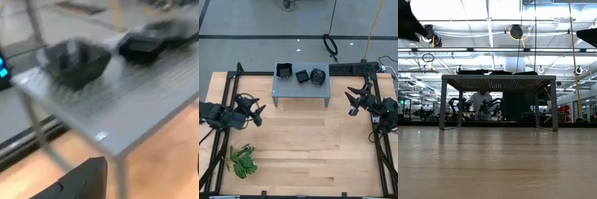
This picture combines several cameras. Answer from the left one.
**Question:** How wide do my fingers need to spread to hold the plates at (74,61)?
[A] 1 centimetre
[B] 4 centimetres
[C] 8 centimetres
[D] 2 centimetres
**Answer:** C

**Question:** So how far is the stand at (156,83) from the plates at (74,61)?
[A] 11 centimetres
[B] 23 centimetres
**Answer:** A

